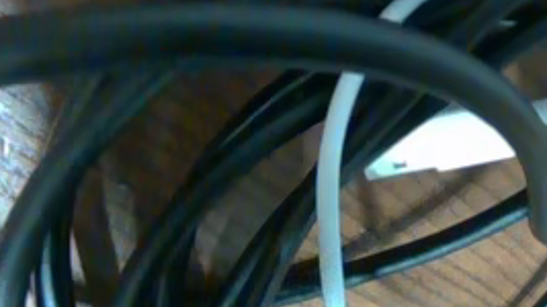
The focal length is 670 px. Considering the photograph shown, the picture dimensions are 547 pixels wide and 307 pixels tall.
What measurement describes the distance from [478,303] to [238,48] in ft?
0.34

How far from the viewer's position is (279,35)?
64mm

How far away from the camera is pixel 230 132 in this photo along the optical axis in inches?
3.79

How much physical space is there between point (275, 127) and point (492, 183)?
0.183ft

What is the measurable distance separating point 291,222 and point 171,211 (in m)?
0.02

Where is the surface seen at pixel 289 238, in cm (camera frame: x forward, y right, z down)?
(10.2, 0.3, 1.3)

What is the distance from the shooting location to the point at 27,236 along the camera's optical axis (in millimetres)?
87

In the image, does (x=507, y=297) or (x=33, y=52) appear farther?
(x=507, y=297)

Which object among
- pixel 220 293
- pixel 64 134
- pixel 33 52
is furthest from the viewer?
pixel 220 293

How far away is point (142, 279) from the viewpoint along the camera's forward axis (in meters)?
0.10

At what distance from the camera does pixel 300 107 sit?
9.3 cm

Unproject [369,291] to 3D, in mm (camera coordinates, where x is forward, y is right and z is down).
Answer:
(131, 19, 27)

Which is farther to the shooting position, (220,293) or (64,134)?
(220,293)

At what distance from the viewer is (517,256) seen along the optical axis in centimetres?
14.0

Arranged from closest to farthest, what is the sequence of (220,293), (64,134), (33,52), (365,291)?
(33,52) → (64,134) → (220,293) → (365,291)

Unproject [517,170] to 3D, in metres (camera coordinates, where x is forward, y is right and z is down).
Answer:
(0.129, 0.049, 0.004)

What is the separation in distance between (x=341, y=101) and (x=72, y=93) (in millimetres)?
36

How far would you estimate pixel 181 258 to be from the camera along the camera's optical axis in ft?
0.34

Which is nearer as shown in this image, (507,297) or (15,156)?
(15,156)

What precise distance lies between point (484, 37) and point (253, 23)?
0.141 ft

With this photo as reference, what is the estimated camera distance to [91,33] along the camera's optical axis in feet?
0.19

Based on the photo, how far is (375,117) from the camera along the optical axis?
92 mm

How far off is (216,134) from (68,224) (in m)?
0.03
